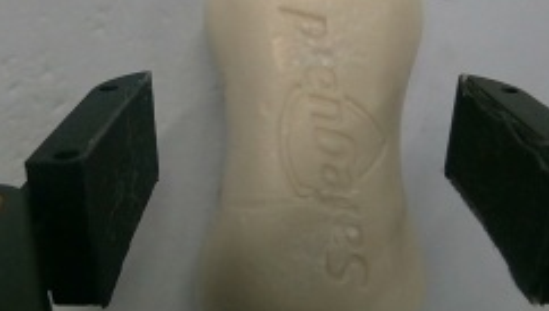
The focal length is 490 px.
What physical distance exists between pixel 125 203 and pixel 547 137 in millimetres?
72

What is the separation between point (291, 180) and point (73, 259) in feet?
0.144

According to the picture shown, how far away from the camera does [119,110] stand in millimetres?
86

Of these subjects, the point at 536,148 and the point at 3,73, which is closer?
the point at 536,148

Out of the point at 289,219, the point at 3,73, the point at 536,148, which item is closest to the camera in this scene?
the point at 536,148

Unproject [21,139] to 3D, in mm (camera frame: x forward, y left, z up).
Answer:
(125, 65, 4)

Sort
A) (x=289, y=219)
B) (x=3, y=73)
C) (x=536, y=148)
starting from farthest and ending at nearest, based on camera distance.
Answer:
(x=3, y=73) > (x=289, y=219) > (x=536, y=148)

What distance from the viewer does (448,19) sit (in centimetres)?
13.6

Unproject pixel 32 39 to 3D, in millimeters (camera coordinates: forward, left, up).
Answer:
(125, 63, 30)

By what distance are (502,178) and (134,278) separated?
0.090m

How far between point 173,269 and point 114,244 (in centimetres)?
4.7

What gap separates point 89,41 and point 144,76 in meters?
0.038

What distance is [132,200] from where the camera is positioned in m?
0.091

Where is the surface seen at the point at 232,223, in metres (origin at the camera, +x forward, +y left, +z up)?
(0.105, 0.009, -0.014)

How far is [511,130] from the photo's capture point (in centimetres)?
8.5

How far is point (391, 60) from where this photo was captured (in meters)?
0.105

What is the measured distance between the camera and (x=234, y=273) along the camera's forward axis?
104 mm

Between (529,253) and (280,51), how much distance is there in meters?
0.059

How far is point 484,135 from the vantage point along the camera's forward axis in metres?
0.093

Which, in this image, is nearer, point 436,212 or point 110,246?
point 110,246

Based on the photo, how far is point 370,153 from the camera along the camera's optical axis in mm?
103

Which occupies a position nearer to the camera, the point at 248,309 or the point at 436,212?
the point at 248,309

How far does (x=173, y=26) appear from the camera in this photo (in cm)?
12.9
